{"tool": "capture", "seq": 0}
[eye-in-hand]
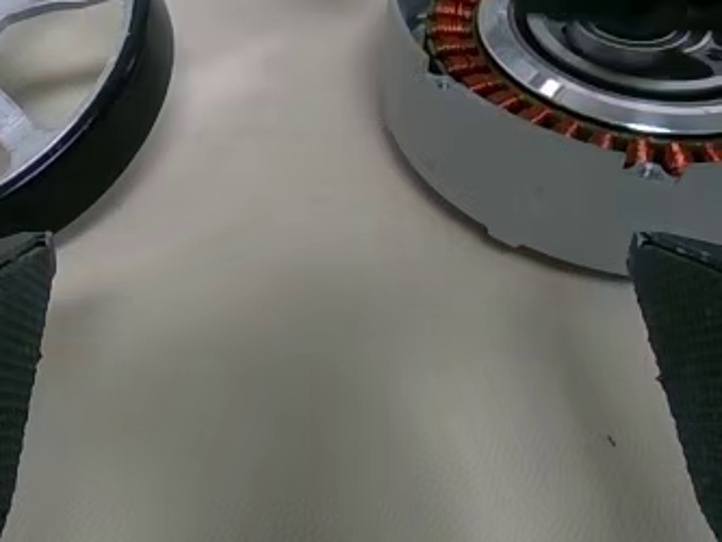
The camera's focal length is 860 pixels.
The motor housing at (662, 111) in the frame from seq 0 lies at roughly 14.1 centimetres from the camera.
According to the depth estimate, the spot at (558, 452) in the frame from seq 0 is 12.6 centimetres from the camera.
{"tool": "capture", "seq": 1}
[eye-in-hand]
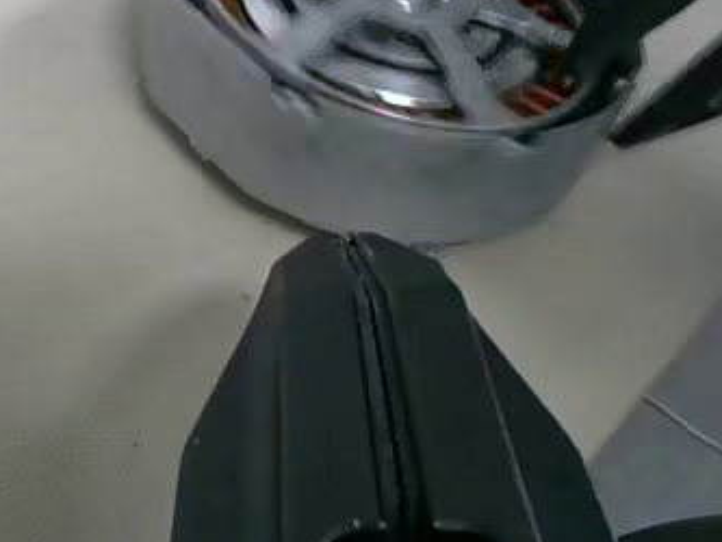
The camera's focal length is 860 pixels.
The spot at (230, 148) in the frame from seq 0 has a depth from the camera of 16.5 centimetres.
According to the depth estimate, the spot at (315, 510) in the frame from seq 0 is 12.0 centimetres from the camera.
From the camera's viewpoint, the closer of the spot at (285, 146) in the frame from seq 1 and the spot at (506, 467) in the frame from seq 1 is the spot at (506, 467) in the frame from seq 1.
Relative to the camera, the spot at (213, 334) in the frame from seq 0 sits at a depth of 13.6 centimetres.
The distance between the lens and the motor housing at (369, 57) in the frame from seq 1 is 14.9 centimetres.
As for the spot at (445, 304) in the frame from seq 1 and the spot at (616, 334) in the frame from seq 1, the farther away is the spot at (616, 334) in the frame from seq 1.
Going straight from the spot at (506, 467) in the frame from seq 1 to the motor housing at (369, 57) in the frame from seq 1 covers 10.0 centimetres.
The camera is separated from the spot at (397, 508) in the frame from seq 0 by 12.0 centimetres.
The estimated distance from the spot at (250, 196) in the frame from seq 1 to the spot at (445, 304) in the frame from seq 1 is 8.6 centimetres.
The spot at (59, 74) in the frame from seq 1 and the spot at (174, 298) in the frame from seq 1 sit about 5.9 centimetres from each other.
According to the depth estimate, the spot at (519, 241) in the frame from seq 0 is 14.5 centimetres from the camera.
